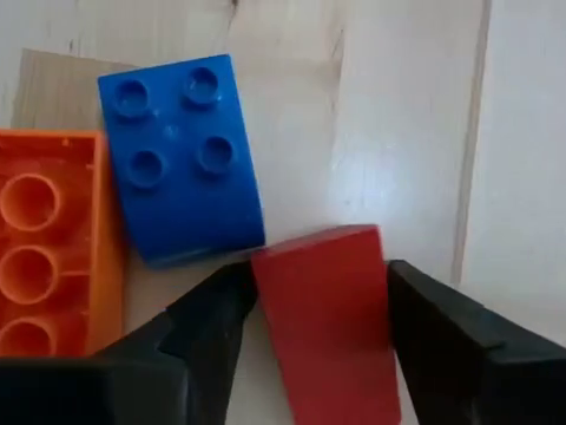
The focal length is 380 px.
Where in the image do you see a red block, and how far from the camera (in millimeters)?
(327, 309), 92 millimeters

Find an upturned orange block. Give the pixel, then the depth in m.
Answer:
(27,241), 0.080 m

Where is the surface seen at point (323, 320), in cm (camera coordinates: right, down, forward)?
(1.0, 2.6, 9.2)

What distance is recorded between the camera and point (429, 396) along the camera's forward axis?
80 mm

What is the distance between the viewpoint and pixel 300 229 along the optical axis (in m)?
0.105

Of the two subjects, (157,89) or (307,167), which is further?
(307,167)

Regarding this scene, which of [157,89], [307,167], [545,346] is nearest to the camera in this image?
[545,346]

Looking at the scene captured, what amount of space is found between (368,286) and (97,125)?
82mm

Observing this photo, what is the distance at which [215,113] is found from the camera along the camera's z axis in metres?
0.086

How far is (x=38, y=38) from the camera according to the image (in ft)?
0.330

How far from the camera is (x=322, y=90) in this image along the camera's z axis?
107mm

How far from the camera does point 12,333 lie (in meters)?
0.077

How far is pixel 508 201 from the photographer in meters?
0.110

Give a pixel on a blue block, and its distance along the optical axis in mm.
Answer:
[183,159], 84 mm

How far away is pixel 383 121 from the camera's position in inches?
4.25

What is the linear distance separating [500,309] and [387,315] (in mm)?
39

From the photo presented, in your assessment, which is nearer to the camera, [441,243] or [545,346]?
[545,346]

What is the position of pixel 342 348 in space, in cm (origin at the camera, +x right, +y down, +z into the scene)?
(1.5, 3.3, 9.4)

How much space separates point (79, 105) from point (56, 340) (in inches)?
2.40

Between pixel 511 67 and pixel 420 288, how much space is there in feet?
0.239
